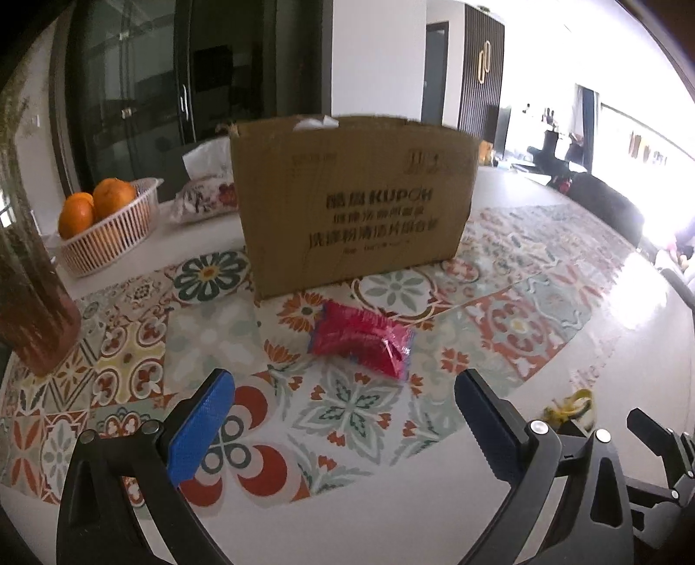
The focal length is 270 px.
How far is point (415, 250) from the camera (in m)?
0.273
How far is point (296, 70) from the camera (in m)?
1.110
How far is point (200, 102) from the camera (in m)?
2.113
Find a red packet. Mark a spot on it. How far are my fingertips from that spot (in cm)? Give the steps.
Where the fingertips would meet: at (343, 365), depth ~ 13.1 cm
Red packet: at (363, 336), depth ~ 18.7 cm
Ahead = object depth - fingertip depth = 18.7 - 13.1 = 5.6 cm
Right of the fingertips ~ 1.4 cm
Down from the fingertips ~ -0.6 cm
Distance = sqrt(ahead**2 + right**2 + down**2) = sqrt(5.6**2 + 1.4**2 + (-0.6)**2) = 5.8 cm
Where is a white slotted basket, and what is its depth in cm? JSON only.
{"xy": [131, 224], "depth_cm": 31.4}
